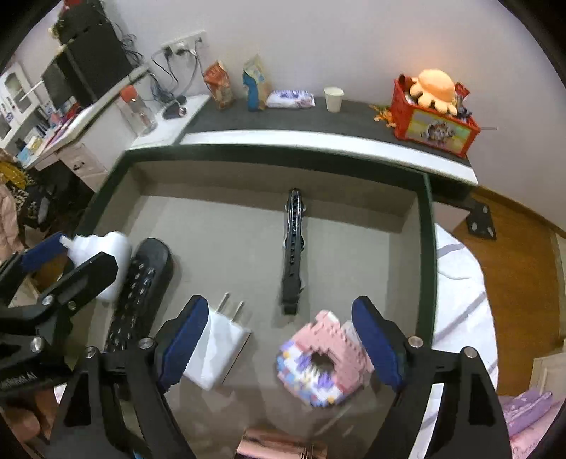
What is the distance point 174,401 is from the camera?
4.87 inches

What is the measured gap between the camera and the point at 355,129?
668 millimetres

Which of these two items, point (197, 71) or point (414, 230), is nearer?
point (414, 230)

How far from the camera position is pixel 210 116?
2.624ft

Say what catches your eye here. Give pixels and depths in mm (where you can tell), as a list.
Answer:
- black hair clip [293,251]: 152 mm
- white charger [219,350]: 120 mm
- rose-gold cylinder [279,447]

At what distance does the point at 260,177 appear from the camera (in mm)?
171

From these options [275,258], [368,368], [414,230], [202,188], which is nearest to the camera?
[368,368]

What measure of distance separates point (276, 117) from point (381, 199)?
73.9 centimetres

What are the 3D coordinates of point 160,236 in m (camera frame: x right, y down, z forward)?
(-0.113, -0.006, 0.187)

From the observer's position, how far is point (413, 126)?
0.57m

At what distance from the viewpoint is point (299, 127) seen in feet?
2.27

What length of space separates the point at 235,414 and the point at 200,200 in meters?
0.19

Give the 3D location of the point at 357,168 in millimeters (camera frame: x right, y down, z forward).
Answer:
(54, -51, 138)

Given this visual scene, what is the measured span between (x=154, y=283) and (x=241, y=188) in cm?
10.8

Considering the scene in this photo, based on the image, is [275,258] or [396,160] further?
[396,160]

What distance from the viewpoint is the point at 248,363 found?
5.30 inches

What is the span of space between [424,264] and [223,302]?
0.453 feet

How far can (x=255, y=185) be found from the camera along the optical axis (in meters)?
0.18
